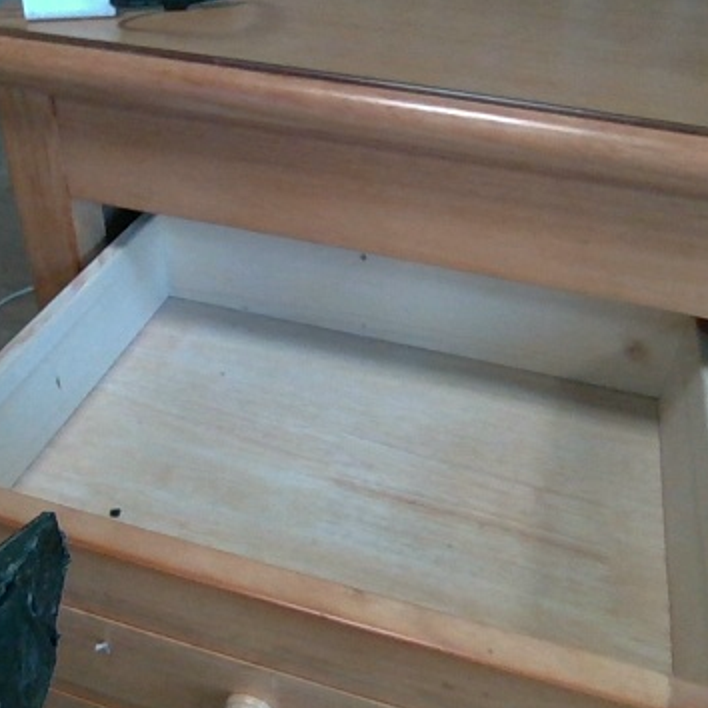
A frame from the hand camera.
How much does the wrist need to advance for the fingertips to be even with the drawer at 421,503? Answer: The drawer at 421,503 is 24.6 cm ahead.
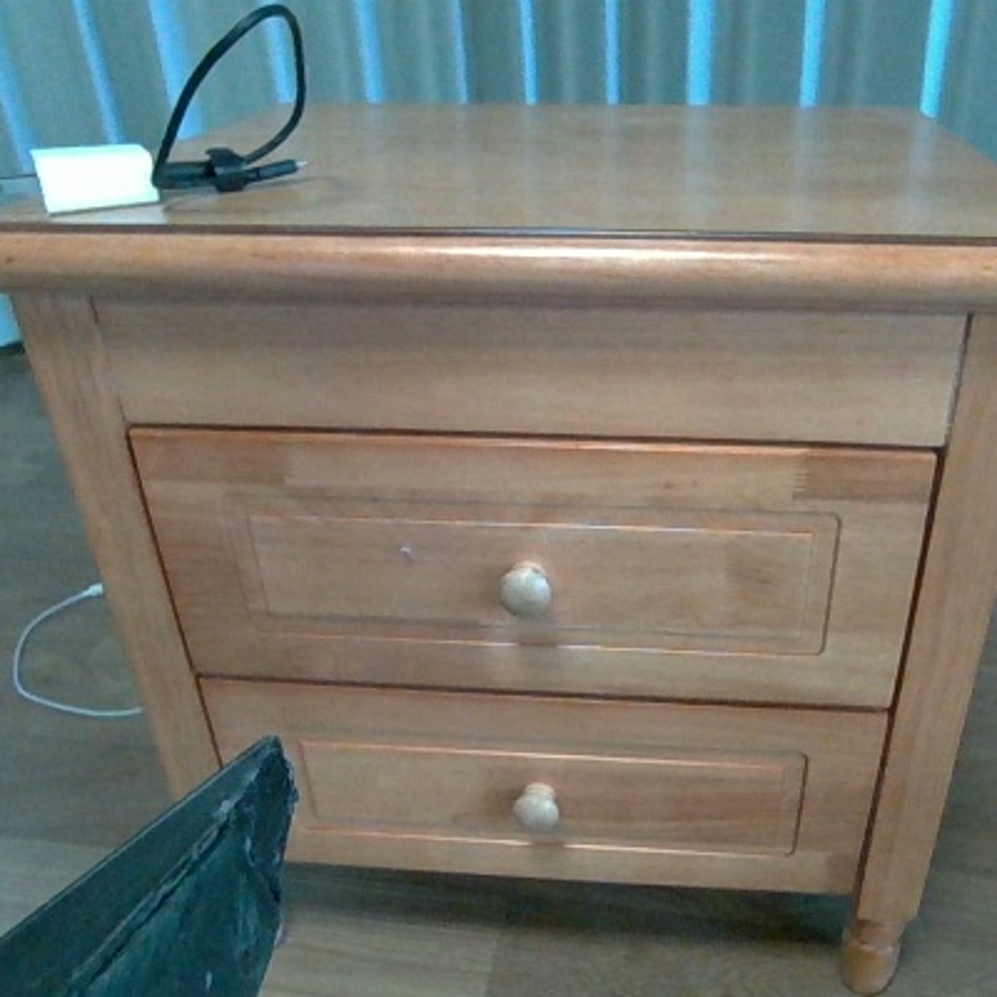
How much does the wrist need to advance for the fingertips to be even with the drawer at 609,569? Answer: The drawer at 609,569 is 33.4 cm ahead.
